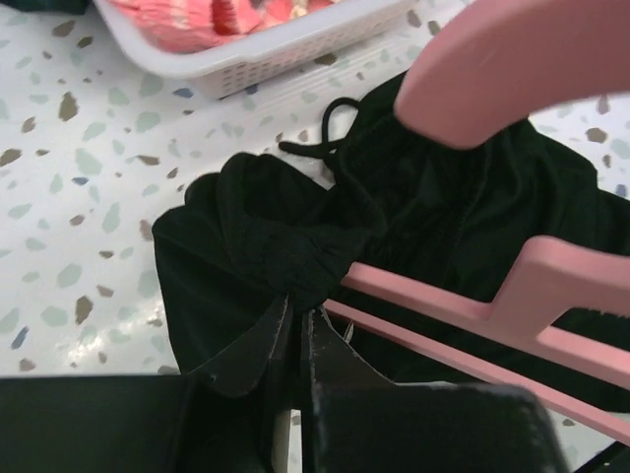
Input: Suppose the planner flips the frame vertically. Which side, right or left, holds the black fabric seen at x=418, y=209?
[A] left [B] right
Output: [B] right
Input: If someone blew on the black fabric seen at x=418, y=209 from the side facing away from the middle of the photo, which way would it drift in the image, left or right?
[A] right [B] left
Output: [B] left
